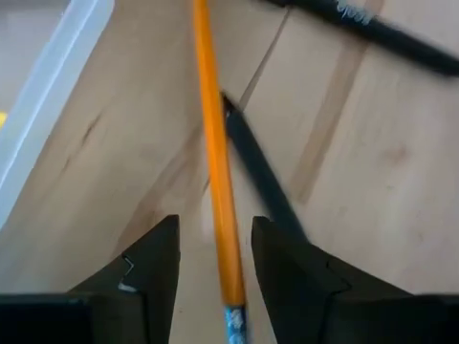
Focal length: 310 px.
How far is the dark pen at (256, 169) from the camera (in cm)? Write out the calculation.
True span ≈ 1.2 cm
Endpoints: (246, 175), (269, 163)
Apparent span = √((269 - 246)² + (175 - 163)²) = 26 px
Depth = focal length × true span / apparent span = 310 × 1.2 / 26 = 14.3 cm
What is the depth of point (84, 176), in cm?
14.9
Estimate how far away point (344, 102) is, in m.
0.170
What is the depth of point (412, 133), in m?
0.171
